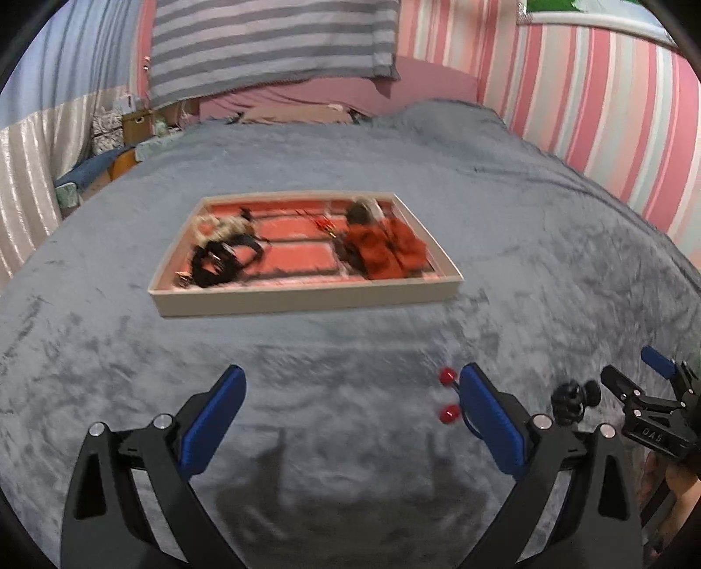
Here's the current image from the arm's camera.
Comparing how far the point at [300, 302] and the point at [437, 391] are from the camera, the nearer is the point at [437, 391].
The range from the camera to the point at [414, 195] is 55.5cm.
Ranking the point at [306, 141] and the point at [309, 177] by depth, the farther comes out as the point at [306, 141].
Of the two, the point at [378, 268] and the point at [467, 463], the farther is the point at [378, 268].
